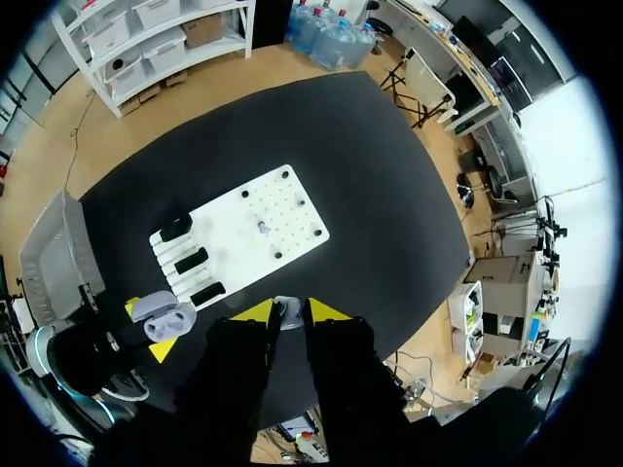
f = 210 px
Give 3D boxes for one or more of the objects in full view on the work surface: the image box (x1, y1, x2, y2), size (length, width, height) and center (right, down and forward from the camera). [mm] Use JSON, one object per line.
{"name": "white pegboard tray", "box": [150, 164, 330, 310], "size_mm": [298, 161, 21], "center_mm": [-126, 11, 327]}

